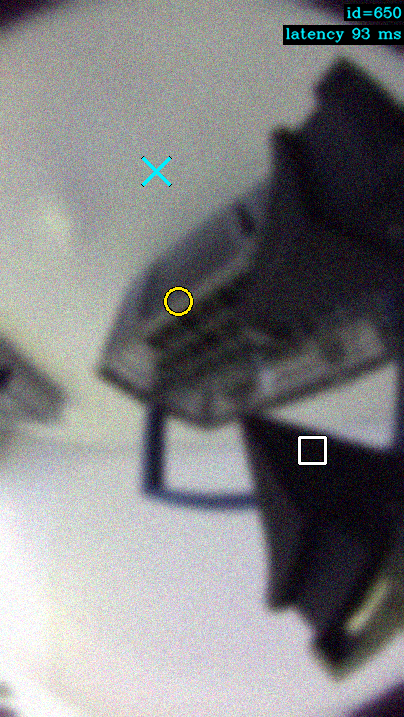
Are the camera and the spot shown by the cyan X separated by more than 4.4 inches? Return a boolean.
true
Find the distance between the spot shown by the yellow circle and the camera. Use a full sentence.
The spot shown by the yellow circle is at a depth of 5.5 inches.
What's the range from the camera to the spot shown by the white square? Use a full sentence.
From the viewpoint of this photo, the spot shown by the white square is 2.8 inches away.
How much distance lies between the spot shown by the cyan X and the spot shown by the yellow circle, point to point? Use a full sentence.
The direct distance between the spot shown by the cyan X and the spot shown by the yellow circle works out to 5.2 inches.
